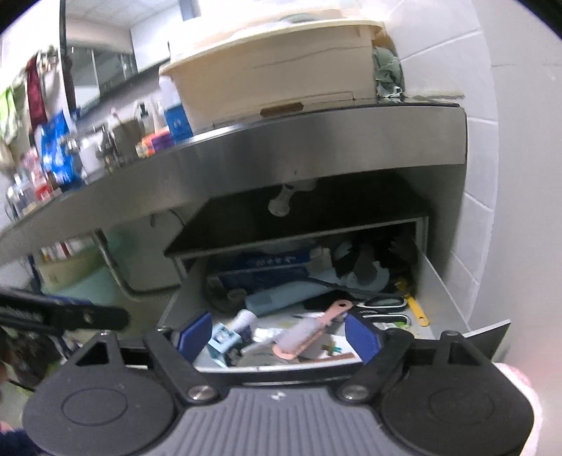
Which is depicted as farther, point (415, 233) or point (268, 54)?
point (415, 233)

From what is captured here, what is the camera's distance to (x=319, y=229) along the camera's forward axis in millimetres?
395

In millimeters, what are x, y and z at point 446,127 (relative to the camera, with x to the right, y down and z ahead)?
(190, -145, 225)

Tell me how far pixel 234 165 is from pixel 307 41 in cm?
22.1

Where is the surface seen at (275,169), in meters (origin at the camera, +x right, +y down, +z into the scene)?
(-0.002, -0.094, 0.274)

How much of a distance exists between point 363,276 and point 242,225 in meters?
0.22

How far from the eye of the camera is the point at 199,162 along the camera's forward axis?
27.1 cm

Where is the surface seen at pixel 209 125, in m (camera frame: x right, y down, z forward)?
(-0.107, -0.205, 0.365)

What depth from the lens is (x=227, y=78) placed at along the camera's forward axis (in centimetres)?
32.0

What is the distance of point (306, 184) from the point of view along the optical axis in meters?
0.51

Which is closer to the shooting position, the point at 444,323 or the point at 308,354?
the point at 444,323

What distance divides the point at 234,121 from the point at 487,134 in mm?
346

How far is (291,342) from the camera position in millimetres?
325

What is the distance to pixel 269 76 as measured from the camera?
1.036ft

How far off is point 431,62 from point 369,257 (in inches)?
12.73

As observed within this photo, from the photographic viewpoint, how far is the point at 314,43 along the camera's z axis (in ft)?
0.91

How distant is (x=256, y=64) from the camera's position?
0.996ft

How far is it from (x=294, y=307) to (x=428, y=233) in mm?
269

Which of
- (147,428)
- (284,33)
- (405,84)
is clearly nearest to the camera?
(147,428)

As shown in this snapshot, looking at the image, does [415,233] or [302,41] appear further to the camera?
[415,233]

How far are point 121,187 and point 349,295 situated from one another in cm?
38.7

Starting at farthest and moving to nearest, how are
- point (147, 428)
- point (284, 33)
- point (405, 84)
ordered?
point (405, 84) → point (284, 33) → point (147, 428)

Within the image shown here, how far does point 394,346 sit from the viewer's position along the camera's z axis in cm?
7.6
